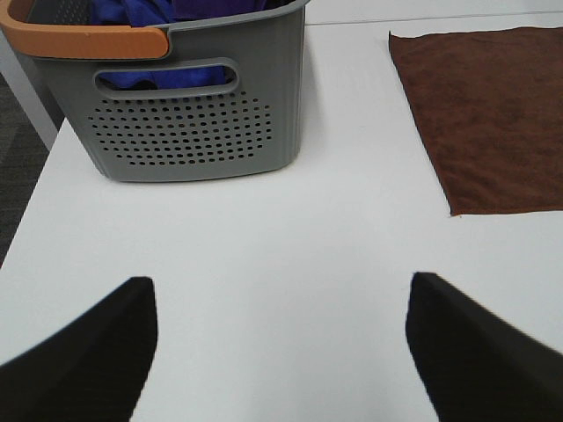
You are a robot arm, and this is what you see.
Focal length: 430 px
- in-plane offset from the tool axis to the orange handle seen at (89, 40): Left by 0.138 m, up by 0.062 m.
